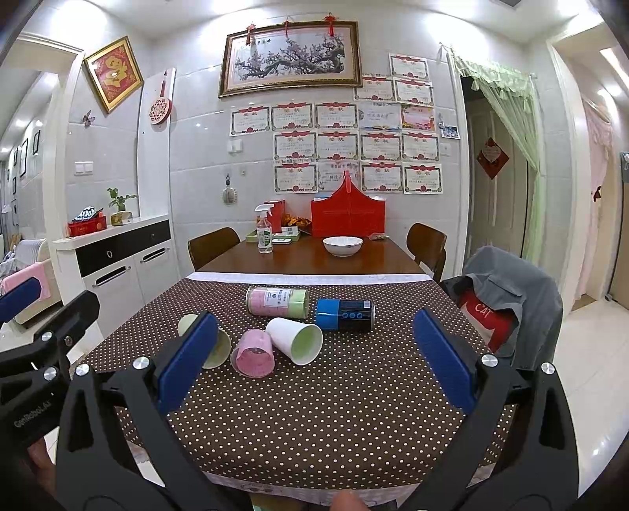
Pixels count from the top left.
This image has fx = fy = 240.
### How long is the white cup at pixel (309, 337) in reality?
3.6 in

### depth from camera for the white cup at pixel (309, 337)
16.0 in

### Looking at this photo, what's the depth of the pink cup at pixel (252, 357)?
13.6 in

